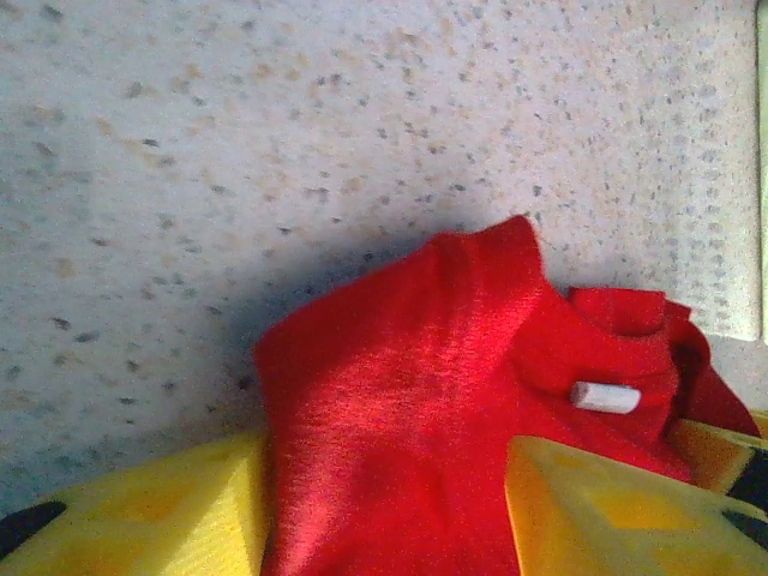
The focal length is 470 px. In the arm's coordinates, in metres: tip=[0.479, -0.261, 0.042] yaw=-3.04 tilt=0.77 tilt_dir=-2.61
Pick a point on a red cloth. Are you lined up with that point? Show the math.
Red cloth: at (408, 396)
Going straight down, the gripper lands at: (374, 449)
Error right in the picture ≈ 0.007 m
Error up in the picture ≈ 0.010 m
Picture right, in the arm's axes = (cos(yaw), sin(yaw)) = (cos(-3.04), sin(-3.04)) = (-0.995, -0.101)
Picture up, in the arm's axes = (-sin(yaw), cos(yaw)) = (0.101, -0.995)
Move = error right × picture right + error up × picture up = 0.007 × (-0.995, -0.101) + 0.010 × (0.101, -0.995) = (-0.006, -0.011) m
Goal = tip + move = (0.479, -0.261) + (-0.006, -0.011) = (0.473, -0.272) m
Length of the move = √((-0.006)² + (-0.011)²) = 0.013 m
Lined up (within 0.02 m)? 0.013 < 0.02, so yes
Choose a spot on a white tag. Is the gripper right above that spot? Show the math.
White tag: at (604, 396)
Going straight down, the gripper lands at: (374, 449)
Error right in the picture ≈ 0.099 m
Error up in the picture ≈ -0.015 m (measured parallel to the ground, though from here the point appears above the landing spot)
Picture right, in the arm's axes = (cos(yaw), sin(yaw)) = (cos(-3.04), sin(-3.04)) = (-0.995, -0.101)
Picture up, in the arm's axes = (-sin(yaw), cos(yaw)) = (0.101, -0.995)
Move = error right × picture right + error up × picture up = 0.099 × (-0.995, -0.101) + (-0.015) × (0.101, -0.995) = (-0.100, 0.005) m
Goal = tip + move = (0.479, -0.261) + (-0.100, 0.005) = (0.379, -0.256) m
Length of the move = √((-0.100)² + 0.005²) = 0.100 m
Lined up (within 0.02 m)? 0.100 ≥ 0.02, so no
